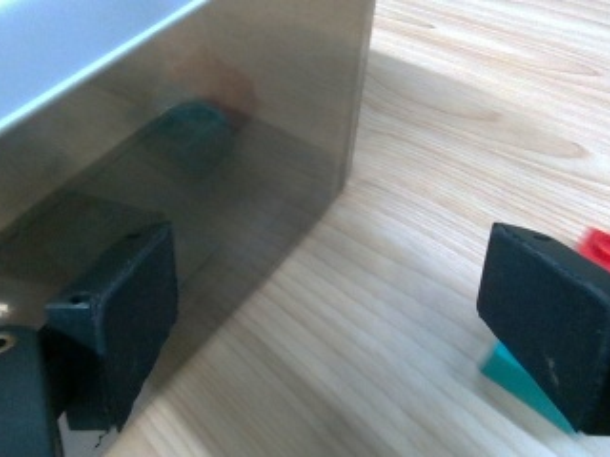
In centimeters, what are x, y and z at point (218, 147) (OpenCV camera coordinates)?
(-2.1, -1.9, 9.8)

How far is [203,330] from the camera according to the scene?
0.15 m

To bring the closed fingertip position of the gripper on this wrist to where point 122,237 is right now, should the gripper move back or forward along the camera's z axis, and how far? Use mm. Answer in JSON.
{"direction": "back", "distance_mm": 26}

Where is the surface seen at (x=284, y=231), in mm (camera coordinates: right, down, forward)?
(-8, 1, 166)

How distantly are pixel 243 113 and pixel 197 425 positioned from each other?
0.10m

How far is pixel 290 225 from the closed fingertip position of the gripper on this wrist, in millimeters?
57

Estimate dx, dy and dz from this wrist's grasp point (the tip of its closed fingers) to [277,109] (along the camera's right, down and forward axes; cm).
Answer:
(-1.2, -3.9, 0.1)

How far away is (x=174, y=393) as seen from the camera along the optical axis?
5.68 inches

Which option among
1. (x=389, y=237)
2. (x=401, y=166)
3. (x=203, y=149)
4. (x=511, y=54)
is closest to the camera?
(x=203, y=149)

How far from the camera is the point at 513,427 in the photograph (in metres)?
0.13

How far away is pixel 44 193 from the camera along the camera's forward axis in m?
0.07

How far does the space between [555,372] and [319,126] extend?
0.337 feet

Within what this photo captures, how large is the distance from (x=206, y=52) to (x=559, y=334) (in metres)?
0.09

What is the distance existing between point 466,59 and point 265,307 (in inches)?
7.58

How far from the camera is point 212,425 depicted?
0.14 m

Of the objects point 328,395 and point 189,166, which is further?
point 328,395

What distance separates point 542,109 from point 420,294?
0.425ft

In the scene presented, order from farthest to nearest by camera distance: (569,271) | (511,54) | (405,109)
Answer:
(511,54) → (405,109) → (569,271)

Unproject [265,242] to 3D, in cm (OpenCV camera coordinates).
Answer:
(-1.5, 0.5, 15.9)

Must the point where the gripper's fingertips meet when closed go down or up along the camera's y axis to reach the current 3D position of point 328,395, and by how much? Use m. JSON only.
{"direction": "down", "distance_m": 0.050}

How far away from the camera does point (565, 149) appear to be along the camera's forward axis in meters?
0.20

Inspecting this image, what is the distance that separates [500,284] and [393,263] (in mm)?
78

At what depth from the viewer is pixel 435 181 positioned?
0.637ft

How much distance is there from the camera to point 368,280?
0.17 metres

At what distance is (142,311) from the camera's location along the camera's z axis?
0.243 feet

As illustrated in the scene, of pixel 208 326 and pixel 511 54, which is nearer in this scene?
pixel 208 326

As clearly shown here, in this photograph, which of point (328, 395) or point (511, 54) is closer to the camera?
point (328, 395)
